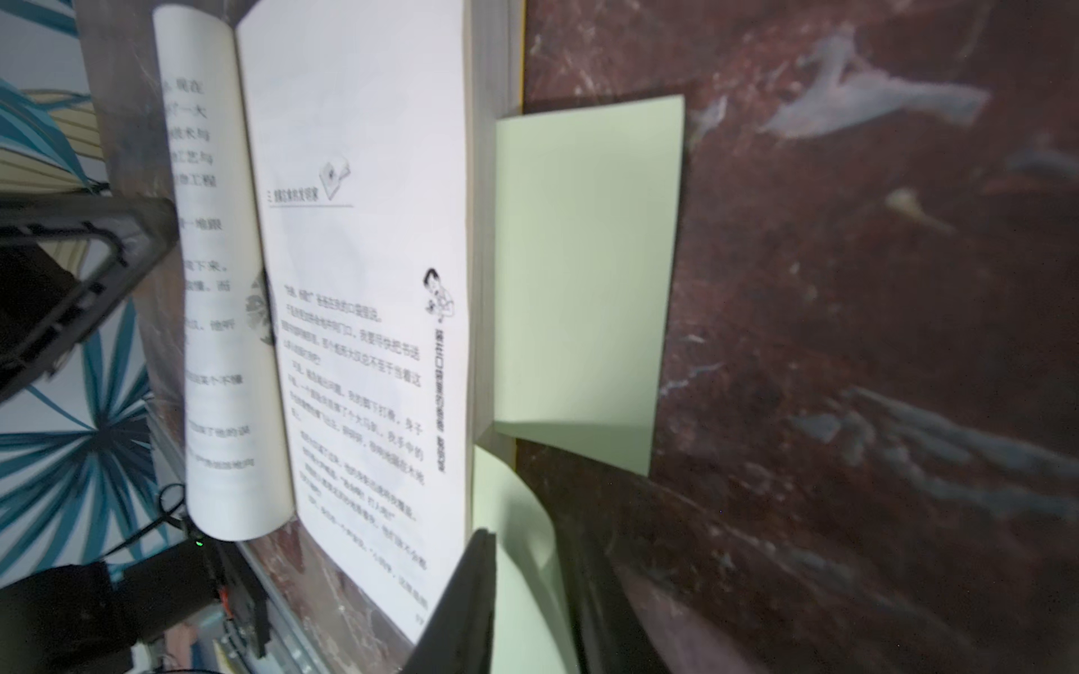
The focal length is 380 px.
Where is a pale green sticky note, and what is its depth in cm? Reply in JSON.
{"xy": [590, 167], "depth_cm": 8.6}
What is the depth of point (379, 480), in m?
0.14
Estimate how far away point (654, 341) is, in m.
0.09
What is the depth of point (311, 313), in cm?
14.8
